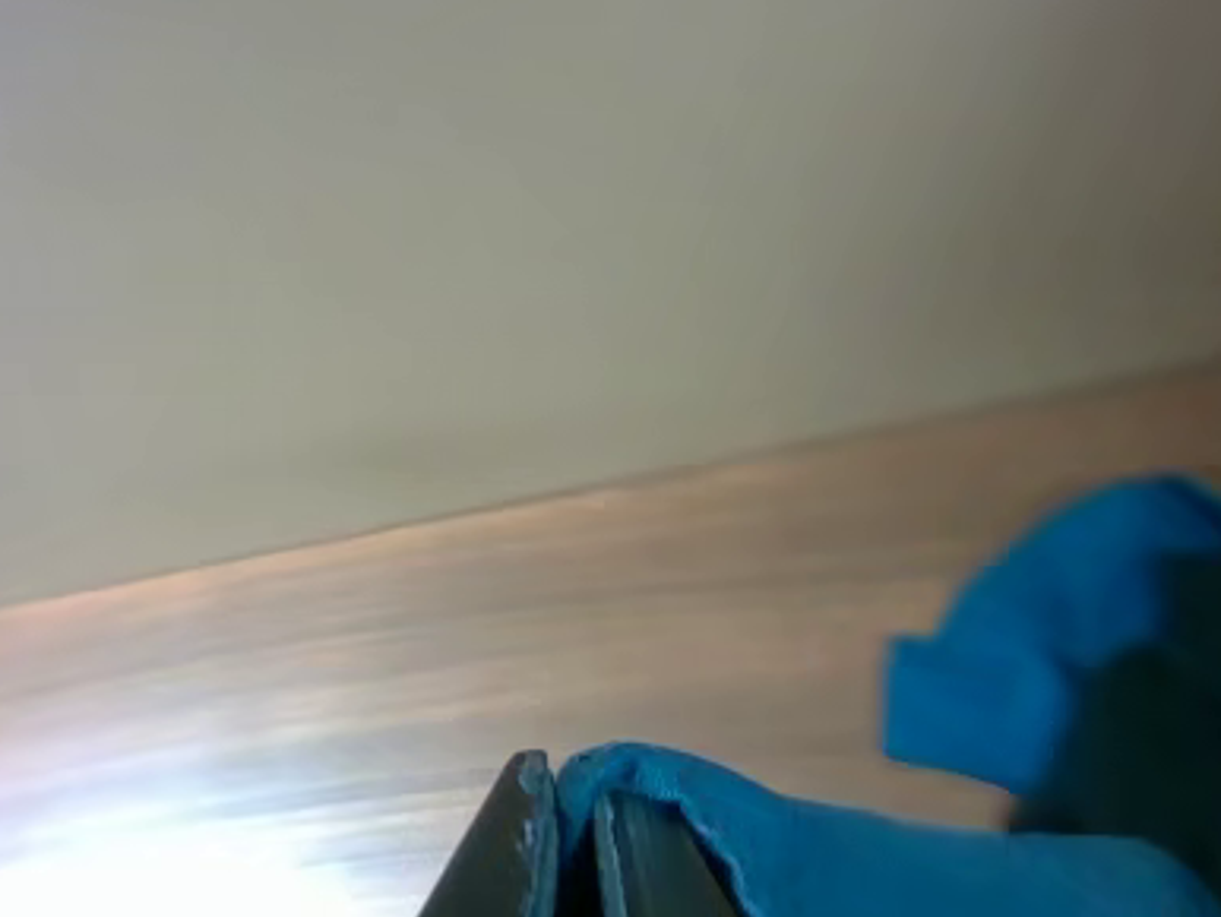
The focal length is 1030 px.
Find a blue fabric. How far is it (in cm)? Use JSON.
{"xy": [1058, 605], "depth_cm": 62.0}
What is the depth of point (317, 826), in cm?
68.6
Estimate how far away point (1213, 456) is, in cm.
67.8
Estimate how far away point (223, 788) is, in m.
0.728
